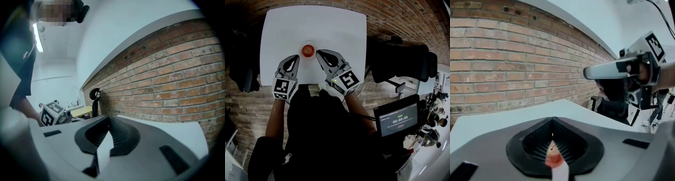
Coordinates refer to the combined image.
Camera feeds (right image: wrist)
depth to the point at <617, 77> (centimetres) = 12.8
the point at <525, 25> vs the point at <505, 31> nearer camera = point at <505, 31>
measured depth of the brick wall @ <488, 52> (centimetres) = 27.9
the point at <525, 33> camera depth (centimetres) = 38.1
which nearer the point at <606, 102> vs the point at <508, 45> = point at <508, 45>
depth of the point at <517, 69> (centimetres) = 41.4
